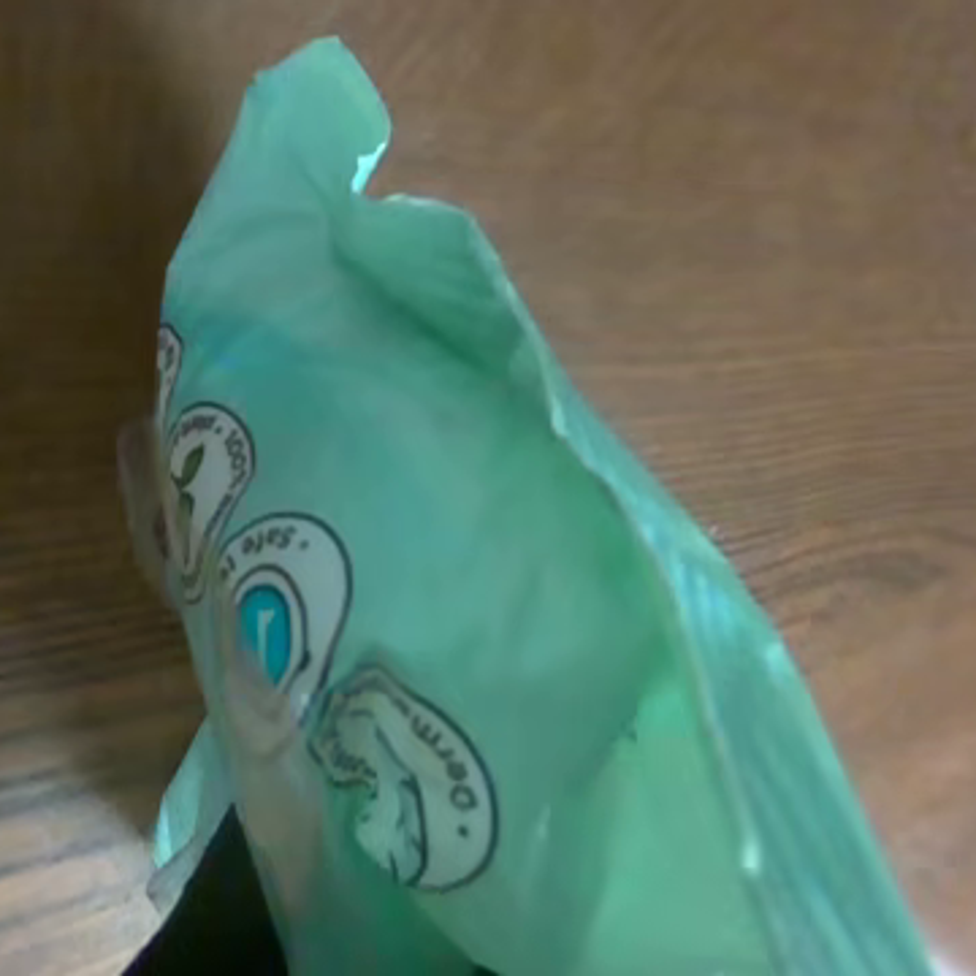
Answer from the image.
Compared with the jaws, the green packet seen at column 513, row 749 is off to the right.
